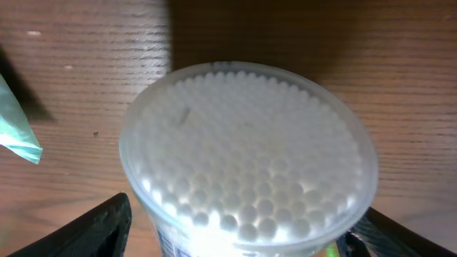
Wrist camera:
Projected onto the approach axis, the distance from the fingertips to the green packet comes to 3.2 cm.
Lining the jaws up with the green packet requires a translation of 10.7 cm to the left and 1.7 cm up.
Right now, the white container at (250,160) is 3.1 cm from the gripper tips.
